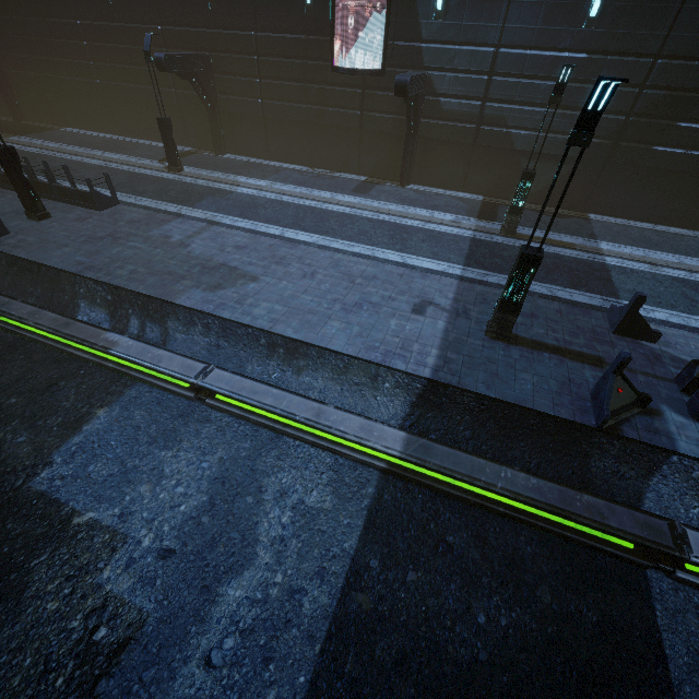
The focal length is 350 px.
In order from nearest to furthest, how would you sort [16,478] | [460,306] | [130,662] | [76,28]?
[130,662]
[16,478]
[460,306]
[76,28]

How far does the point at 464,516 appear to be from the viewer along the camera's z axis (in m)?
6.96

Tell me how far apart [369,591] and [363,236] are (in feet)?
38.9

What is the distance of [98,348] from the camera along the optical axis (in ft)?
29.5

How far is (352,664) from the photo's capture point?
17.1 ft

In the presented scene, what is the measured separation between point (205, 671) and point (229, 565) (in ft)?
4.49

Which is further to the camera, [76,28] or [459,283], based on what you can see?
[76,28]

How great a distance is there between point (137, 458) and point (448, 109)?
19.2 metres

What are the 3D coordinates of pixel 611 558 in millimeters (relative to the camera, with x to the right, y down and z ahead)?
(4868, 3892, 6504)

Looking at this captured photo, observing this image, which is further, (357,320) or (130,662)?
(357,320)

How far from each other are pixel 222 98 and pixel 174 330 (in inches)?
694

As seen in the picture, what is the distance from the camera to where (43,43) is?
22344mm

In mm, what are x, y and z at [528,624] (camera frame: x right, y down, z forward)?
(2910, 4476, 5695)

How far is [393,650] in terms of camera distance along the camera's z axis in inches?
211

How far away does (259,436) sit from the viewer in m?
8.09

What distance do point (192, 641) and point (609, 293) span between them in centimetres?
1424

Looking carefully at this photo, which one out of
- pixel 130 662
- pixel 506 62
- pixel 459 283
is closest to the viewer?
pixel 130 662

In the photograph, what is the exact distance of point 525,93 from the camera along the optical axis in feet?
50.9

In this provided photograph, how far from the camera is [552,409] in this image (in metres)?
7.73

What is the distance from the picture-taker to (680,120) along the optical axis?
47.5ft

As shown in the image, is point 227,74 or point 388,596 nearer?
point 388,596

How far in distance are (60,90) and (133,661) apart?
33764 millimetres

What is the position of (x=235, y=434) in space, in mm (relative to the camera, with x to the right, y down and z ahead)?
(-2648, 1964, 8109)
